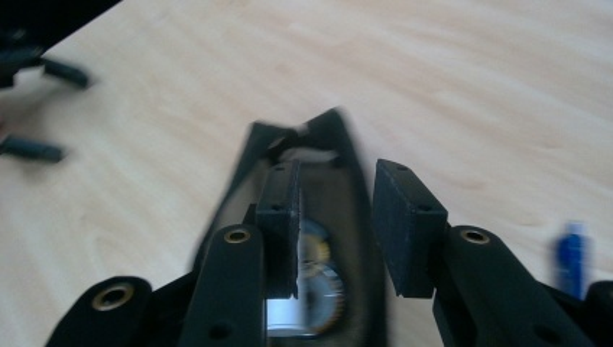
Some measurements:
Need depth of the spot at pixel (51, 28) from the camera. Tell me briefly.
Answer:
About 44.4 centimetres from the camera.
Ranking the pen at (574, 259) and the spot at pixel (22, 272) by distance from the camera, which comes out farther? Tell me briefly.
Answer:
The more distant is the spot at pixel (22, 272).
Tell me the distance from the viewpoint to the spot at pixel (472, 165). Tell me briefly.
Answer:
It's 23.8 centimetres away.
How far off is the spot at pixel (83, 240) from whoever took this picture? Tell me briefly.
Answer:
25.5 centimetres, roughly.
